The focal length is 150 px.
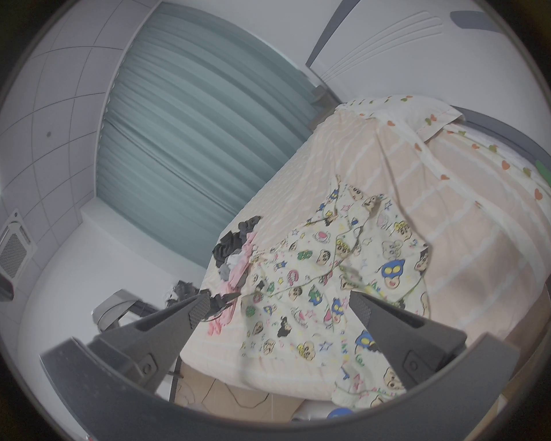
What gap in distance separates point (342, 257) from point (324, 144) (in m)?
0.548

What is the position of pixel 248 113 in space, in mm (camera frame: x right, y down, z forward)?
(-269, -1063, 1281)

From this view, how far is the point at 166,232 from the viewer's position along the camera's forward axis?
224.8cm

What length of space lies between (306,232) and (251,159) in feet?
4.392

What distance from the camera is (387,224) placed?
270 mm

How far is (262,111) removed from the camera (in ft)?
4.178

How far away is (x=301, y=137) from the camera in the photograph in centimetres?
147.1

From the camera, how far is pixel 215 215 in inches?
79.98

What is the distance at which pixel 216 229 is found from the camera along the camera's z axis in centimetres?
219.0

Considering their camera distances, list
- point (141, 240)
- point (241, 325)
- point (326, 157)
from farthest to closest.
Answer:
point (141, 240) → point (326, 157) → point (241, 325)

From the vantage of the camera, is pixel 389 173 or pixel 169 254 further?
pixel 169 254

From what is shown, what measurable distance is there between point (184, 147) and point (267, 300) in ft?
5.889

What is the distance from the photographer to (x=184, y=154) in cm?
149.4

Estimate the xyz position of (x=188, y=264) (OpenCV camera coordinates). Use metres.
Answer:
(-1.710, 0.862, 2.614)

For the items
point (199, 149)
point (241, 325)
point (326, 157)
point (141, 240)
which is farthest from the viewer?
point (141, 240)

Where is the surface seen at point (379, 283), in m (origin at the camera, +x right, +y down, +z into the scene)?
(0.186, 0.112, 0.220)

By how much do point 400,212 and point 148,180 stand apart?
100.22 inches

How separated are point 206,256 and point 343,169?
276.4cm

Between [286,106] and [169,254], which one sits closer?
[286,106]

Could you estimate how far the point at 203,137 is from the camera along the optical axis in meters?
1.394

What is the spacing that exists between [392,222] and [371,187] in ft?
0.401

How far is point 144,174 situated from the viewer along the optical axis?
5.259 ft

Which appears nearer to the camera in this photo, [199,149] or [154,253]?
[199,149]
